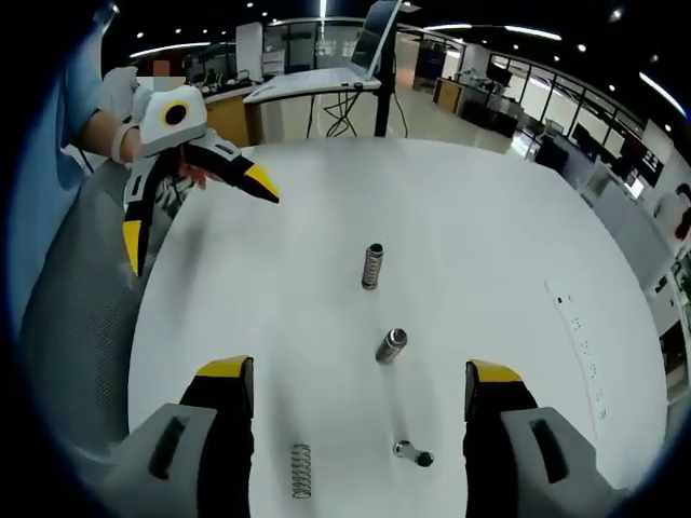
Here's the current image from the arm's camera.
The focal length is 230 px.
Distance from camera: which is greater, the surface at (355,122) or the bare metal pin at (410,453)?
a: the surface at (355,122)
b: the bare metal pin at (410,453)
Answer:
a
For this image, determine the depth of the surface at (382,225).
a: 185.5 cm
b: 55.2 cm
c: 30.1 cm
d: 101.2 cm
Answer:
c
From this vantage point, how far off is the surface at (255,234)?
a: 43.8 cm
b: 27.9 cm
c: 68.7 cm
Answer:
b
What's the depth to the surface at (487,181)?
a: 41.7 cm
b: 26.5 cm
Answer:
a
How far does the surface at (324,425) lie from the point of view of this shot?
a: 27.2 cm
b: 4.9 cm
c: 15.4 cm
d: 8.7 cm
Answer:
c
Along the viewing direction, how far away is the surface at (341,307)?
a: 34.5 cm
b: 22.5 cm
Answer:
b
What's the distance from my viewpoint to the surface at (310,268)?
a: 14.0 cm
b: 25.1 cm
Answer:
b
